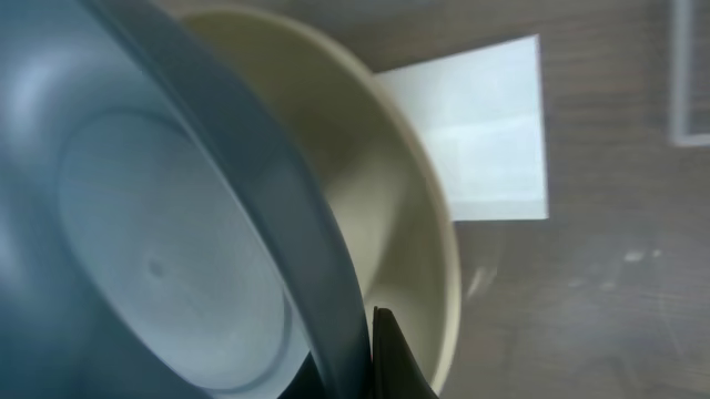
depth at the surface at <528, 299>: 15.9 cm
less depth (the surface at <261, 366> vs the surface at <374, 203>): the surface at <261, 366>
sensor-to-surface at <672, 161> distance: 12.8 cm
